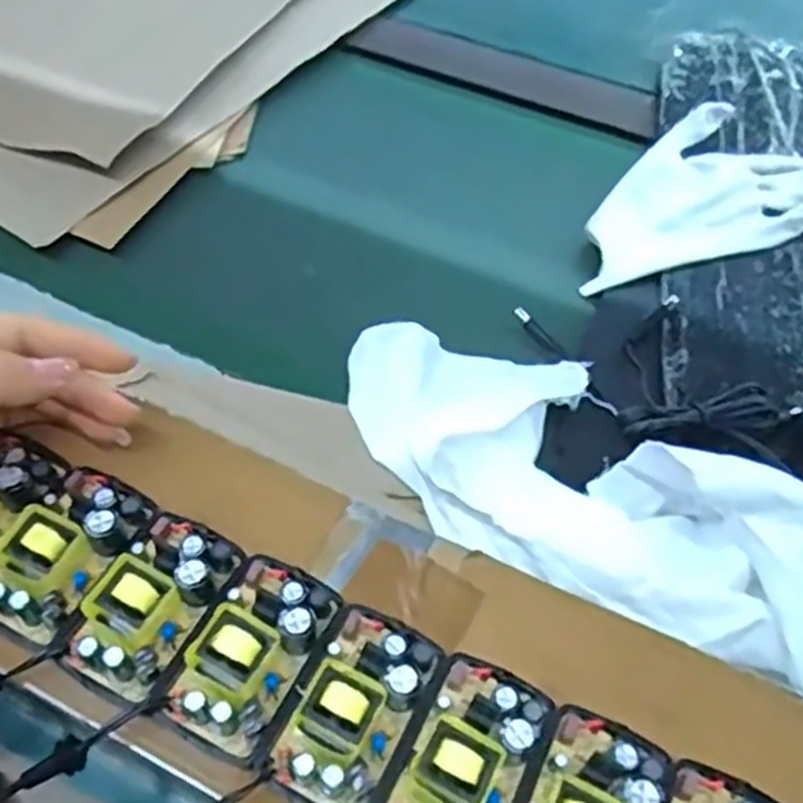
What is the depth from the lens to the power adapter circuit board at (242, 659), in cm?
30.3
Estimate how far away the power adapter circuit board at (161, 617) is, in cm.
31.2
